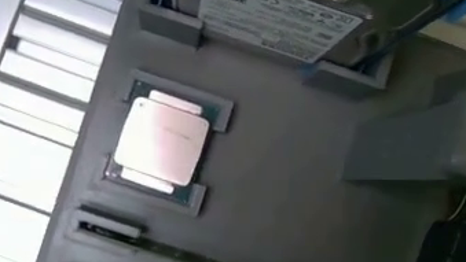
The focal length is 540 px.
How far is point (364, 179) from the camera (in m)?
0.261
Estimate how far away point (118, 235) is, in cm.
27.8
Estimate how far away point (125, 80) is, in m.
0.295
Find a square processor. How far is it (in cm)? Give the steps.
Location: (164, 133)
Edge pixels: (147, 183), (177, 99)
Span in the image = √((177 - 147)² + (183 - 99)²) = 89 px
Real span ≈ 4.7 cm
Depth = focal length × real span / span in the image = 540 × 4.7 / 89 = 28.5 cm
